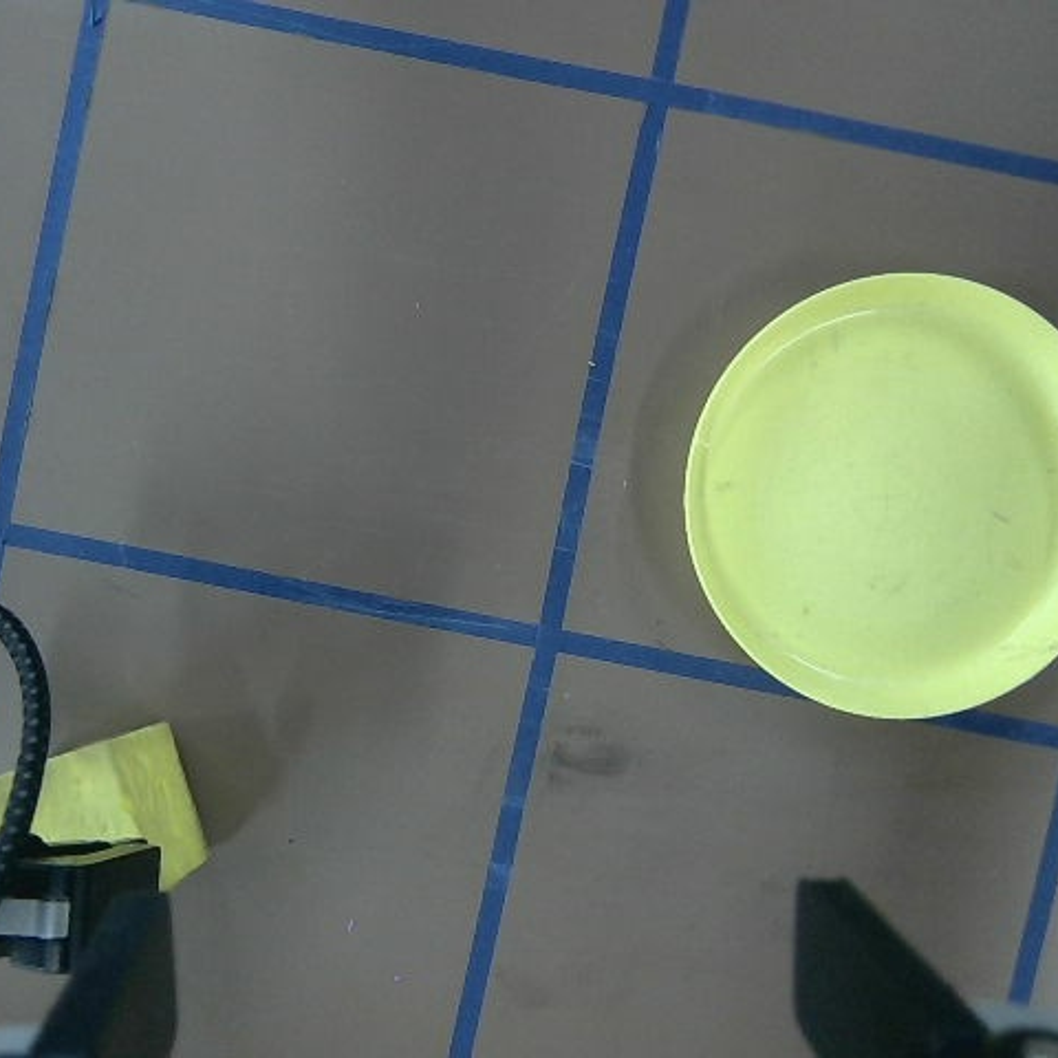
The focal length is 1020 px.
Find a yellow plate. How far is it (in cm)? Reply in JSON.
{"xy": [891, 494], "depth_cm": 43.7}
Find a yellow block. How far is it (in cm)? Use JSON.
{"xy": [117, 787], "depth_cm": 38.4}
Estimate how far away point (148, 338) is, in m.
0.44
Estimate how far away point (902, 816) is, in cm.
44.6
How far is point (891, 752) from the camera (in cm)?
44.5
